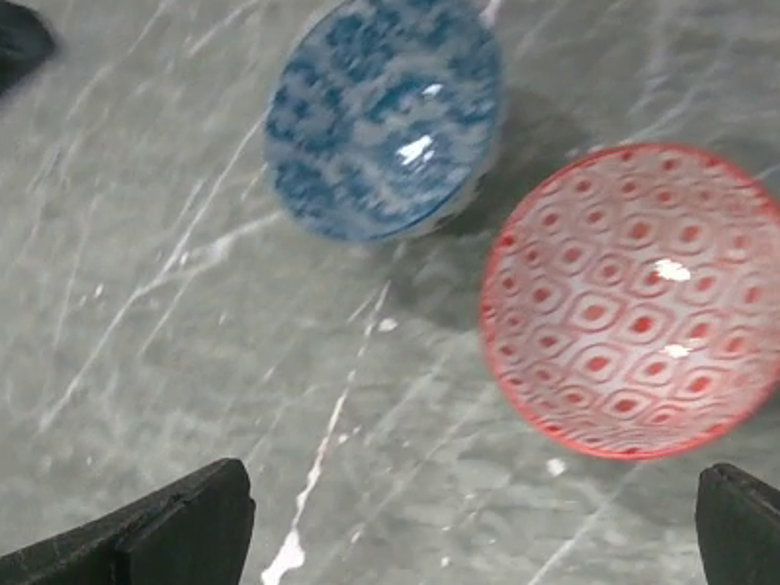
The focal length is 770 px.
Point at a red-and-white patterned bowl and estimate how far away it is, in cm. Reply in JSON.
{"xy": [646, 280], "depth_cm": 32.4}
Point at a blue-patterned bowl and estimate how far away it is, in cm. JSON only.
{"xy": [384, 120], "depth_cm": 38.3}
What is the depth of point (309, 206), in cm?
35.0
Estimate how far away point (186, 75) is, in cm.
45.9
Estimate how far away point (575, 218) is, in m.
0.313
